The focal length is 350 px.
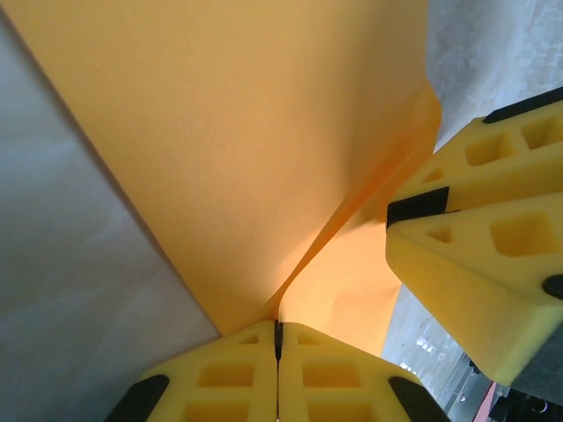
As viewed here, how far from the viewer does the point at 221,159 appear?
0.067 metres

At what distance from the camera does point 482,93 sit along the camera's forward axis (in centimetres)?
15.4

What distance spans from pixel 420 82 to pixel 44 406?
127mm

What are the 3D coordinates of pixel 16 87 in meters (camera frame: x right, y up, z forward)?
(-0.032, 0.016, 0.042)

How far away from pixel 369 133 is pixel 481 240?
0.044 m

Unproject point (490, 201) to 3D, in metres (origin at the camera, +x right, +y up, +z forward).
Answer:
(0.053, 0.003, 0.085)

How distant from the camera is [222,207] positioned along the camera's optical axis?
7.1 cm

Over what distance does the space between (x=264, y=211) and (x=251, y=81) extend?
0.093ft

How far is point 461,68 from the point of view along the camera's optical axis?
0.131 meters

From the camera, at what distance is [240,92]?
6.6cm

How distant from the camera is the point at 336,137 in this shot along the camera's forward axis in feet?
0.295

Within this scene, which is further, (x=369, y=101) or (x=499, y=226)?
(x=369, y=101)

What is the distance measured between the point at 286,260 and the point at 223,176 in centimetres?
3.2

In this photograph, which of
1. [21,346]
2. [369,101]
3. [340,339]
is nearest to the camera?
[21,346]

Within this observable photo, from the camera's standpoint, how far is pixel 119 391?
0.218ft

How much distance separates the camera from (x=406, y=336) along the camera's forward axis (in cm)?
18.1

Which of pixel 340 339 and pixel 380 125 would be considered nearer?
pixel 380 125

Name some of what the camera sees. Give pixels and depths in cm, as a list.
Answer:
- paper [246, 132]: 6.9 cm
